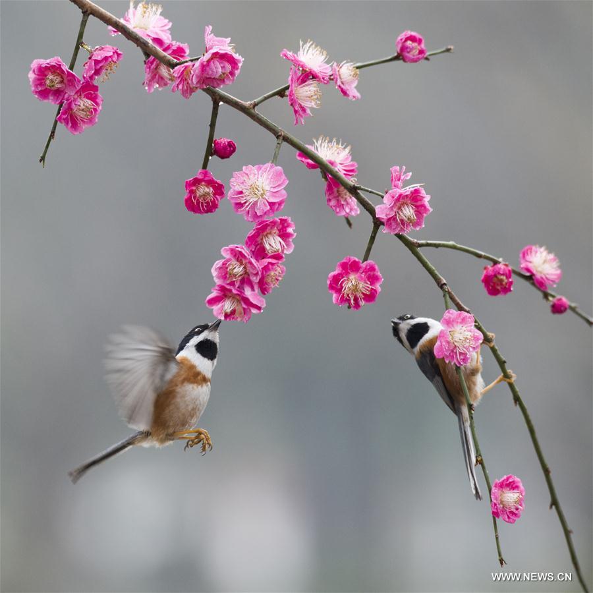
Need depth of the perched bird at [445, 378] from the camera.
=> Approximately 59.4 centimetres
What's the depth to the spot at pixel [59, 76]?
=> Approximately 45.1 centimetres
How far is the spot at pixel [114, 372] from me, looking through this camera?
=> Approximately 44.2 centimetres
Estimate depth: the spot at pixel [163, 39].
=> Approximately 46.6 centimetres
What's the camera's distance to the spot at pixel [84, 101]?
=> Approximately 45.9 centimetres
